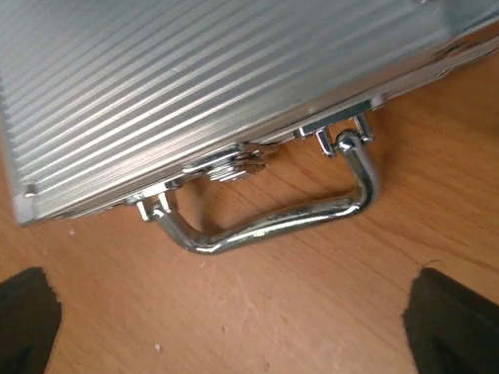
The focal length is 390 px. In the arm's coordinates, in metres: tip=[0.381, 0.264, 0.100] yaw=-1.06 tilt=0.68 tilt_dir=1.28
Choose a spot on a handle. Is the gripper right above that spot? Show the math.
Handle: at (286, 221)
Where the gripper would land: (329, 230)
Gap right in the image ≈ -0.016 m
Gap up in the image ≈ 0.004 m
Image right, in the arm's axes = (cos(yaw), sin(yaw)) = (cos(-1.06), sin(-1.06)) = (0.489, -0.872)
Image up, in the arm's axes = (-sin(yaw), cos(yaw)) = (0.872, 0.489)
Move = gap right × image right + gap up × image up = -0.016 × (0.489, -0.872) + 0.004 × (0.872, 0.489) = (-0.004, 0.016) m
Target = tip + move = (0.381, 0.264) + (-0.004, 0.016) = (0.377, 0.280) m
Length of the move = √((-0.004)² + 0.016²) = 0.016 m
Lined up (within 0.02 m)? 0.016 < 0.02, so yes
